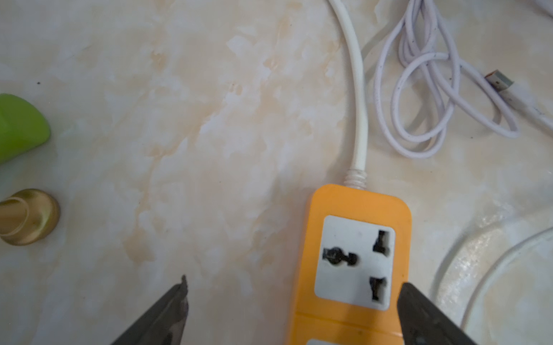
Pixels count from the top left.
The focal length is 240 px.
The spot at pixel (290, 85) sits 0.158 m from the camera.
The straight-line distance between the spot at pixel (80, 74) and the orange power strip at (351, 279) is 0.205 m.
The spot at pixel (121, 162) sits 0.157 m from the camera.
The spot at pixel (401, 189) sits 0.141 m from the camera.
